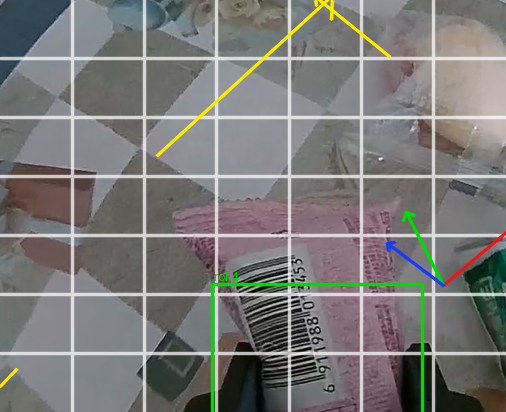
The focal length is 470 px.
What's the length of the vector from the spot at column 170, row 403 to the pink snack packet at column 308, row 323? roughly 100 millimeters
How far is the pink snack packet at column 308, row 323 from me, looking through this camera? Depth: 102 millimeters.
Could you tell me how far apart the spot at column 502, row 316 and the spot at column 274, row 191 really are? It comes to 104 millimeters.
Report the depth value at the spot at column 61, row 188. I'd say 215 millimeters.
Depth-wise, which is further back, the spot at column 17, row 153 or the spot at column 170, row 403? The more distant is the spot at column 17, row 153.
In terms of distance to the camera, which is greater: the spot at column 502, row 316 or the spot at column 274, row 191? The spot at column 274, row 191 is the farther one.
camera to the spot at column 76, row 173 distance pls About 216 millimeters from the camera.
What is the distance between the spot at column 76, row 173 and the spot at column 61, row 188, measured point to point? ~10 millimeters
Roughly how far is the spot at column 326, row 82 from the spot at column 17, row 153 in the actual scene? About 164 millimeters apart.
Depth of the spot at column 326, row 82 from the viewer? Maybe 213 millimeters.
